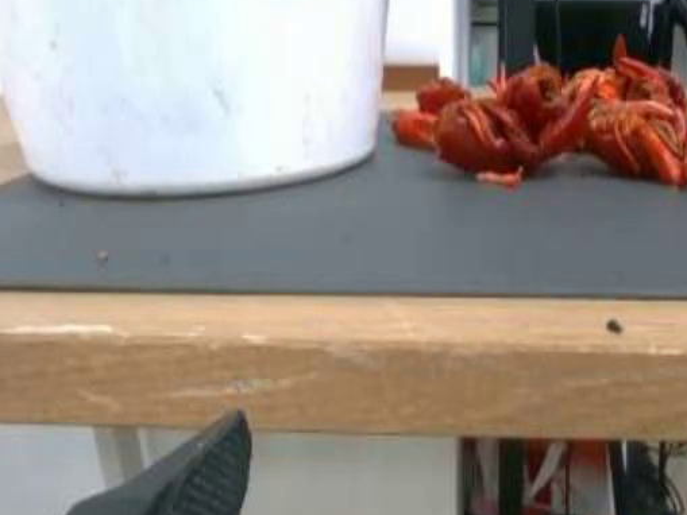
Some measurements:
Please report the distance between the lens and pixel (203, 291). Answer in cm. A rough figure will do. 22 cm
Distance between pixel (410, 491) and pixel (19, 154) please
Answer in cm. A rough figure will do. 66 cm
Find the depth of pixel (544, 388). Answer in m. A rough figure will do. 0.17 m
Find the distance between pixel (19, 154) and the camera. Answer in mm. 441 mm
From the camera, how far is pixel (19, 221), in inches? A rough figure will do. 12 in
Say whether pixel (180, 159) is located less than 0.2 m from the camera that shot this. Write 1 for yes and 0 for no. 0
